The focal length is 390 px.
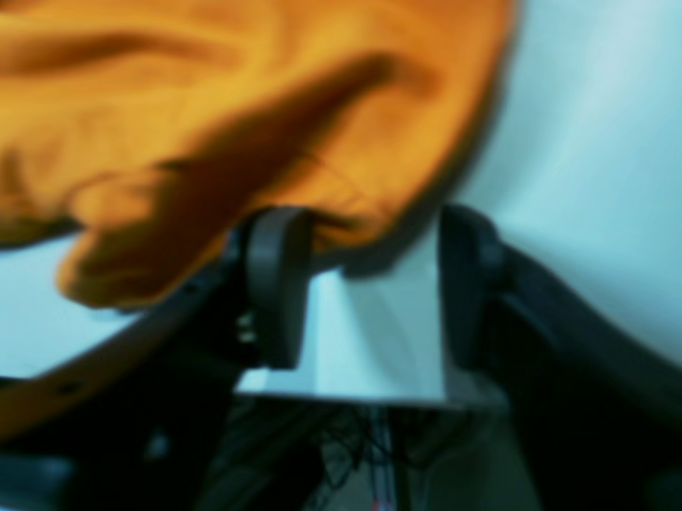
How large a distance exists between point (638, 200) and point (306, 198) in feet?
0.299

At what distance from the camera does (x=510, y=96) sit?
0.345 feet

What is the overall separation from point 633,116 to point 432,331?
0.261ft

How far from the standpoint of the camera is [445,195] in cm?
10.6

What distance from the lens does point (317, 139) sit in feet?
0.390

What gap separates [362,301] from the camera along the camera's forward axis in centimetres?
12.5

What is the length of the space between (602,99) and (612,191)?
0.97 inches

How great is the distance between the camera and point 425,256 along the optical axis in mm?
111

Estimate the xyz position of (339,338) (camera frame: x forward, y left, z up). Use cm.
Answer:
(12.8, 0.0, -2.7)

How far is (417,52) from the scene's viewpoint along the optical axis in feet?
0.354

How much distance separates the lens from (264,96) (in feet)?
0.380

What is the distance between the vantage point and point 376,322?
0.406 ft

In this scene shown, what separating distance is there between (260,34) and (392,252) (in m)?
0.080

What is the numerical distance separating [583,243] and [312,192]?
7.8 cm

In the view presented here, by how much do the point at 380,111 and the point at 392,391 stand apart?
0.282 feet

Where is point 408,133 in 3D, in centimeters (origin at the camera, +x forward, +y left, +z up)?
(11.0, -1.9, 3.5)

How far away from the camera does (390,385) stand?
123 millimetres

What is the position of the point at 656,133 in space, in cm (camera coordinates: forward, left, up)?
(9.3, -8.1, 3.1)
